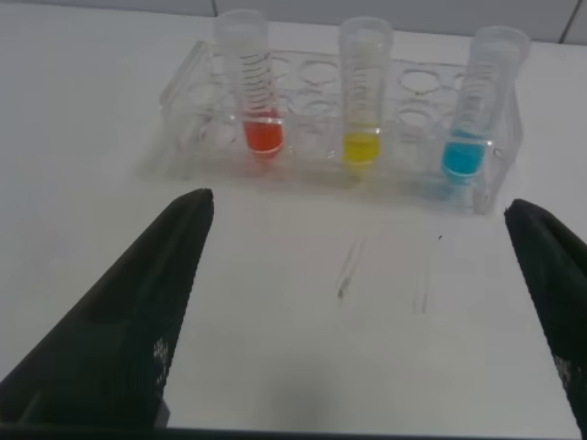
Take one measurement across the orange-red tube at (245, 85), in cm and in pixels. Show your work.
Real size ~ 3.0 cm
Edge pixels: (229, 89), (274, 80)
Apparent size = sqrt((274 - 229)**2 + (89 - 80)**2) = 46 px
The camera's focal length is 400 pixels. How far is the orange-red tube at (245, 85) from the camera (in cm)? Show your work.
Distance = focal length * real size / apparent size = 400 * 3.0 / 46 = 26.1 cm
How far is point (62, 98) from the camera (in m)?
0.386
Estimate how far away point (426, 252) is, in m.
0.278
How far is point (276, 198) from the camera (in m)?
0.308
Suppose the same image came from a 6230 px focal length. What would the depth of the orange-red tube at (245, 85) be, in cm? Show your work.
Distance = focal length * real size / apparent size = 6230 * 3.0 / 46 = 406.3 cm
